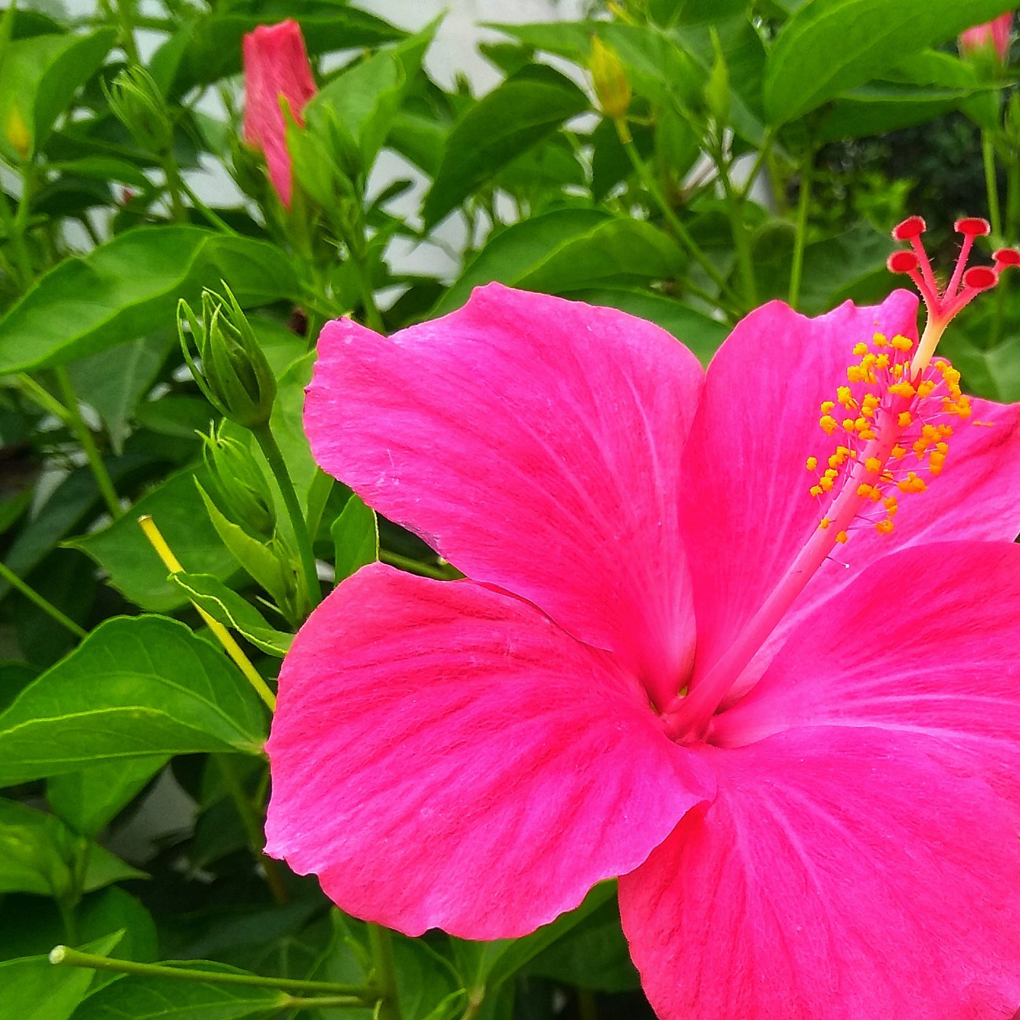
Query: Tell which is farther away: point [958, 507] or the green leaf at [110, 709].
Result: Point [958, 507]
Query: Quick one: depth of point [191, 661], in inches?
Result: About 10.2 inches
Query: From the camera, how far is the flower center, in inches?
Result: About 10.7 inches
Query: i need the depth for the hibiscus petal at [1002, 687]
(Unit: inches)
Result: About 10.0 inches
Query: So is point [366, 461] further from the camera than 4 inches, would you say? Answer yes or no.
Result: Yes
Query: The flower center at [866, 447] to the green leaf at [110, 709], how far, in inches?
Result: About 4.5 inches
